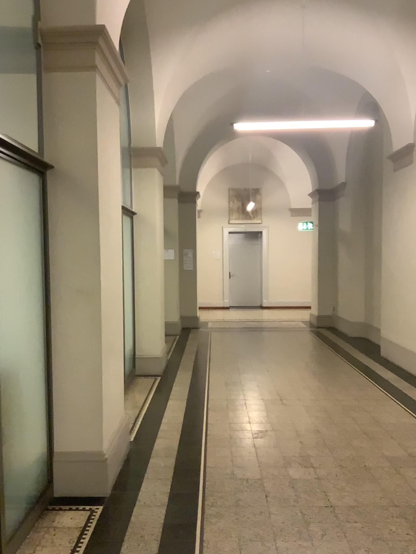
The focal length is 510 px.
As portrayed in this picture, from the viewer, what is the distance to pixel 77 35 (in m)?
3.29

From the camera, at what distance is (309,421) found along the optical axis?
476 cm

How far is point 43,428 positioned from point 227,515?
52.5 inches

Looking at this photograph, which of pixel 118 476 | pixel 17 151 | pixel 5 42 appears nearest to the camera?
pixel 17 151

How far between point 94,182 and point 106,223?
0.29 m

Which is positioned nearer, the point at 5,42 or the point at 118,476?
the point at 5,42

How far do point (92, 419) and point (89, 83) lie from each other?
7.32 ft

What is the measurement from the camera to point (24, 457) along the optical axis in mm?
3130

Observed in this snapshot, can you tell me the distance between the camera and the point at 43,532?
2.91m

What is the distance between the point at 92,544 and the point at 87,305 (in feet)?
4.76

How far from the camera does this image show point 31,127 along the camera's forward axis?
11.2ft

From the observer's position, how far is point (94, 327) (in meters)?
3.50

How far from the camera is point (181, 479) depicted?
3.59 meters

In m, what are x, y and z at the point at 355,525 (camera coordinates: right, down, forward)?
(0.85, 1.44, 2.97)

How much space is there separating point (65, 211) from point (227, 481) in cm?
214

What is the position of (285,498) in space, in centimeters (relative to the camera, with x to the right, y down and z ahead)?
(50, 142, 329)

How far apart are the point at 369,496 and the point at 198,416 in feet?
6.58

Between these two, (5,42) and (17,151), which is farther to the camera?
(5,42)

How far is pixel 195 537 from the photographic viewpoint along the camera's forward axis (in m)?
2.85

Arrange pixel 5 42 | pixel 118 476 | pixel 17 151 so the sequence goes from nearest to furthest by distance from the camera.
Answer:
pixel 17 151, pixel 5 42, pixel 118 476

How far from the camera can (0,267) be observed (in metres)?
2.66

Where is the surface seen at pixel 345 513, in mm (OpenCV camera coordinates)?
(832, 1430, 3103)
